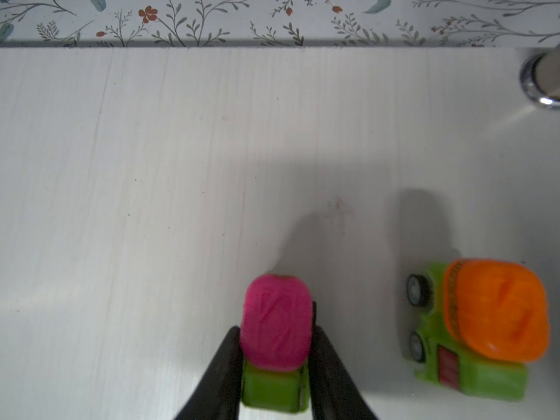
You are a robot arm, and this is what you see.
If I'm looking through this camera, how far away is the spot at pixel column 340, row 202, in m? 0.12 meters
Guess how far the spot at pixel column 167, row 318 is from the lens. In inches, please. 4 inches
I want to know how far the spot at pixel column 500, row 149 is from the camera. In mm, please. 119 millimeters
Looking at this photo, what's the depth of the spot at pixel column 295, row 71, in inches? 5 inches
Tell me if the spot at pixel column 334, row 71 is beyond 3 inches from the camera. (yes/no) Yes
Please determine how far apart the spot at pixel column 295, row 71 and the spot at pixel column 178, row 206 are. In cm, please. 10 centimeters
